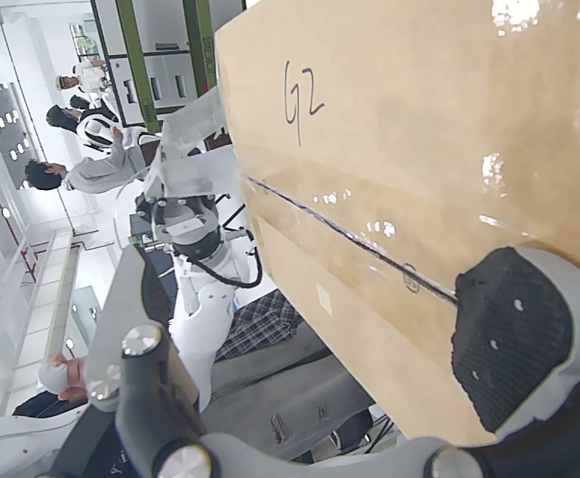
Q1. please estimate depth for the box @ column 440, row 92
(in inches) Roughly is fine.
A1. From where the picture was taken, the box @ column 440, row 92 is about 4 in away.

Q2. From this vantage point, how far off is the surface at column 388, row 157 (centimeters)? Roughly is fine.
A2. The surface at column 388, row 157 sits 12 cm from the camera.

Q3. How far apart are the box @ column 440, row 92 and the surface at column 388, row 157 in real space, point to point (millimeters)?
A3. The estimated distance from the surface at column 388, row 157 to the box @ column 440, row 92 is 35 mm.

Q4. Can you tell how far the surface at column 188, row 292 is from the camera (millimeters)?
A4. The z-distance from the camera to the surface at column 188, row 292 is 534 mm.

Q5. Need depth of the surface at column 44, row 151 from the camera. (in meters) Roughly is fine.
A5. From the viewpoint of this photo, the surface at column 44, row 151 is 5.81 m away.

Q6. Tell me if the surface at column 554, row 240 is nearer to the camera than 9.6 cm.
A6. Yep.

